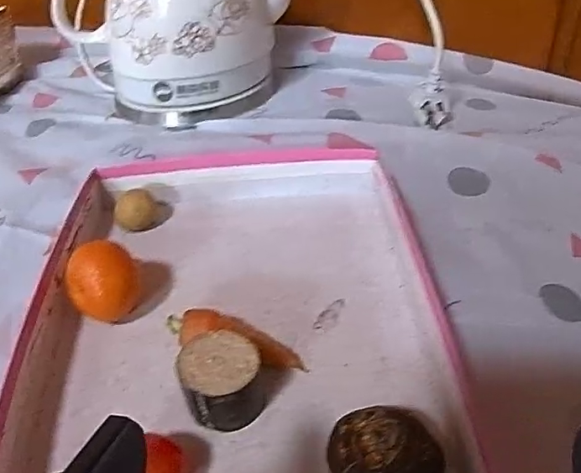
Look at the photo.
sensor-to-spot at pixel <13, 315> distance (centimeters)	26.1
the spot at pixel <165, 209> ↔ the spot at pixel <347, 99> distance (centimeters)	20.8
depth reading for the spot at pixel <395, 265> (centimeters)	27.9
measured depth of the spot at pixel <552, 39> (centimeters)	45.4
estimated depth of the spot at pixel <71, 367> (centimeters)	22.9
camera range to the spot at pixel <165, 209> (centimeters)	32.6
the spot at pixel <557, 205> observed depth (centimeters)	33.3
